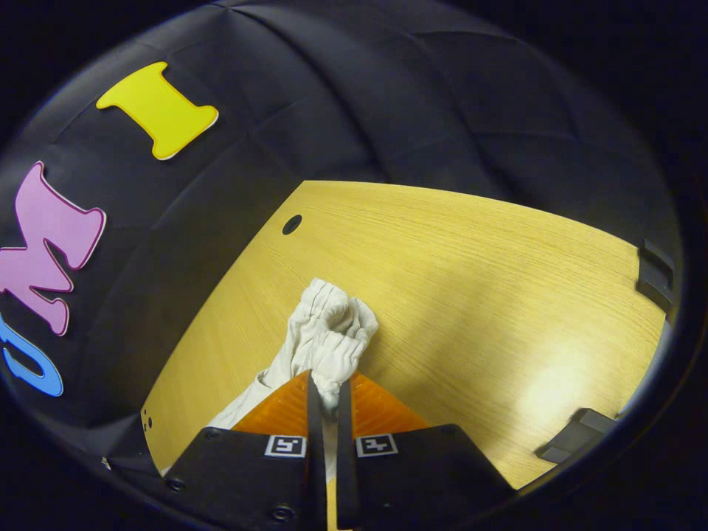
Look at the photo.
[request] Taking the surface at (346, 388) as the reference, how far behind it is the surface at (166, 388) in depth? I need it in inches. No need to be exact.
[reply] 11 inches
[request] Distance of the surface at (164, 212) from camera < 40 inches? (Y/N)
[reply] Y
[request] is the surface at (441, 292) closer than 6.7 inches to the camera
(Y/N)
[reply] N
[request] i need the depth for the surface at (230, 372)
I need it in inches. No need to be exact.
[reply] 12 inches
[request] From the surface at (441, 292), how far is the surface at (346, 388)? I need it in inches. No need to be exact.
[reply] 6 inches
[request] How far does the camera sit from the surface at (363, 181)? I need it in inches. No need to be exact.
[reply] 25 inches
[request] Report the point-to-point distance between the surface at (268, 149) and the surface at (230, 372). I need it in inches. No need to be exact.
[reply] 21 inches
